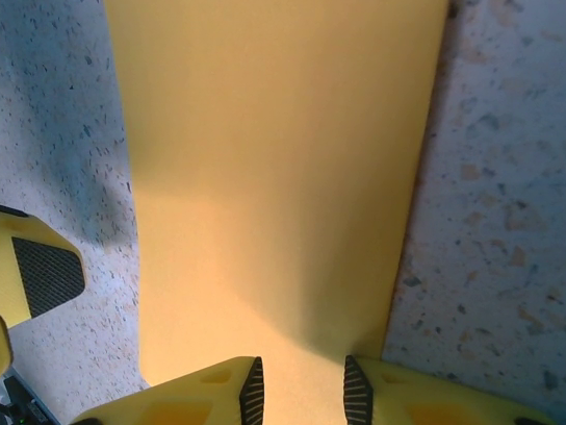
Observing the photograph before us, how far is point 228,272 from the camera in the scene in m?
0.11

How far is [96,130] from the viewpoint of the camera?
14.6cm

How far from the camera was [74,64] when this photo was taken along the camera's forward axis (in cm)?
14.3

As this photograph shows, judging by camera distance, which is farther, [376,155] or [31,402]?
[31,402]

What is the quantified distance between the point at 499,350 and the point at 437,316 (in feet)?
0.04

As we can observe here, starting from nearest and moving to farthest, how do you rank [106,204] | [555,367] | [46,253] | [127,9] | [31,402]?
[555,367] < [127,9] < [46,253] < [106,204] < [31,402]

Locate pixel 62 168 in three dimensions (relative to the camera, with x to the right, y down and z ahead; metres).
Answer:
(-0.094, -0.019, 0.179)

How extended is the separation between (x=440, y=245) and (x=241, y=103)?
5.1 cm

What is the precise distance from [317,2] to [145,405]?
0.244 ft

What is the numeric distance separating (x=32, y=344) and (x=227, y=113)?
0.35m

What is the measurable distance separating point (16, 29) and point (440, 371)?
0.20 m

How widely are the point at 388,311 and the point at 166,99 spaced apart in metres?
0.08

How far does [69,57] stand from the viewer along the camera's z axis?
0.14 metres

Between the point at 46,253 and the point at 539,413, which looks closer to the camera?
the point at 539,413

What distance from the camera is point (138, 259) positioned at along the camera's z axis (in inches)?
6.01

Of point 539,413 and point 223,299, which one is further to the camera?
point 223,299

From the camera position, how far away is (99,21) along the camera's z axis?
124 millimetres

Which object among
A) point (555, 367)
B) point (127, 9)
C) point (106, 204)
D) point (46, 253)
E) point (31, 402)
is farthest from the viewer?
point (31, 402)

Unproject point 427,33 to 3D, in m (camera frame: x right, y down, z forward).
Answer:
(0.022, -0.027, 0.061)

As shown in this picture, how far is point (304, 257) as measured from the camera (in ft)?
0.30

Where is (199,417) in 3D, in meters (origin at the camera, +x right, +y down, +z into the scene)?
(-0.014, 0.035, 0.068)

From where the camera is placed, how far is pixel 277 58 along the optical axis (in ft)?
0.27

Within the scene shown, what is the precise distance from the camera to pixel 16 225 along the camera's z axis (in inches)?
5.69
